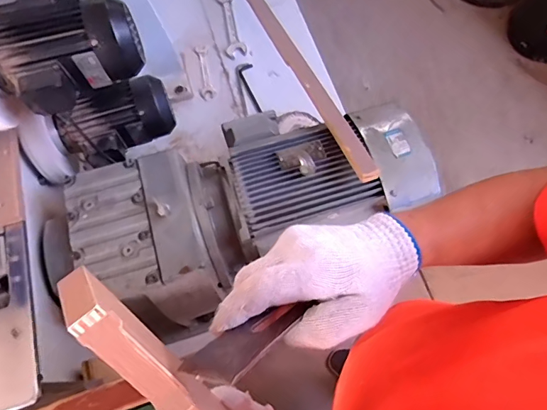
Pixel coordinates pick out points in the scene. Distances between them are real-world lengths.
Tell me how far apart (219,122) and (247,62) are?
224 mm

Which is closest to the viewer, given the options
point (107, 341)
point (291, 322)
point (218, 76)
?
point (107, 341)

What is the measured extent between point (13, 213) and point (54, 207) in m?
0.16

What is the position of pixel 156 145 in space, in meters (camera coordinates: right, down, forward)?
(-0.310, -0.160, 1.133)

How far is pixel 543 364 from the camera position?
235 millimetres

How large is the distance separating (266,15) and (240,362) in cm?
97.3

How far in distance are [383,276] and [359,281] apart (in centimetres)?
2.8

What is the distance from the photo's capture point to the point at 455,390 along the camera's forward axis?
0.28m

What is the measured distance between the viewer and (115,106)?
2.652ft

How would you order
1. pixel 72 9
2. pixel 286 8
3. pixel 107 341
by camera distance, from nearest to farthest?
pixel 107 341, pixel 72 9, pixel 286 8

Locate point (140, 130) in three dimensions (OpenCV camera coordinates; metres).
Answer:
(-0.258, -0.145, 0.834)

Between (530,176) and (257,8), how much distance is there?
2.933 feet

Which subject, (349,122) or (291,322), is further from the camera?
(349,122)

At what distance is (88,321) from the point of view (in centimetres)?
22.5

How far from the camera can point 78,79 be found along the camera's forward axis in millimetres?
655

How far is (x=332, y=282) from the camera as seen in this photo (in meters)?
0.29

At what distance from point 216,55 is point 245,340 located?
44.40 inches

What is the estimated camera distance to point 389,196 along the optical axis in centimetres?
70.7

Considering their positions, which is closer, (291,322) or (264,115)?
(291,322)

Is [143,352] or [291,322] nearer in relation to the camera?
[143,352]

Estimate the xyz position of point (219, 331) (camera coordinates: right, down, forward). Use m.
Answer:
(-0.037, 0.089, 0.294)

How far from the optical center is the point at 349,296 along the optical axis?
296 millimetres

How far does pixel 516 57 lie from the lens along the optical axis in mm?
2310
